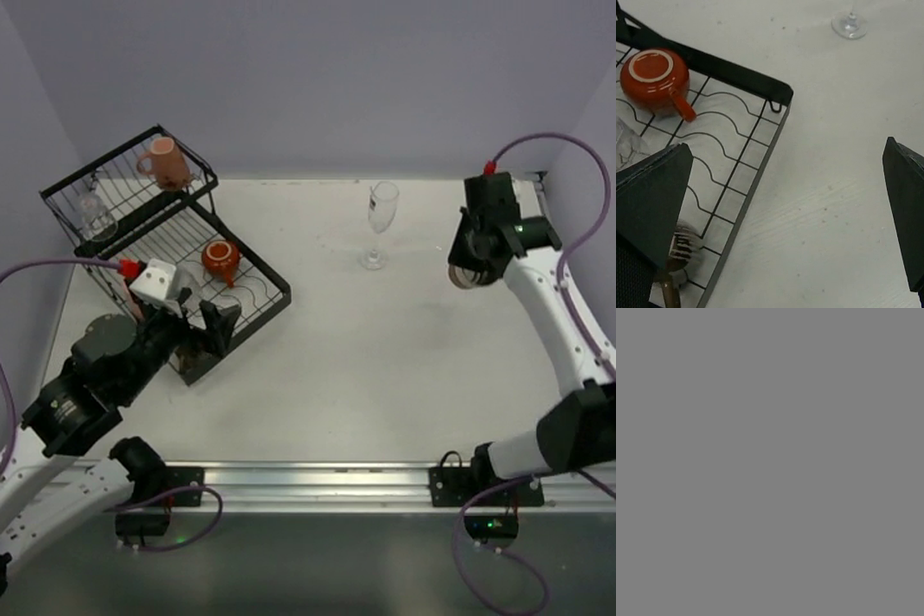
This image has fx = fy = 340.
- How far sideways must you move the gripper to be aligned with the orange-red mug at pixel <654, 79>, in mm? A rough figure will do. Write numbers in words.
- left one hundred sixty-six millimetres
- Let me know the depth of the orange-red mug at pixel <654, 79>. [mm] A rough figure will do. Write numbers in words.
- three hundred ninety-nine millimetres
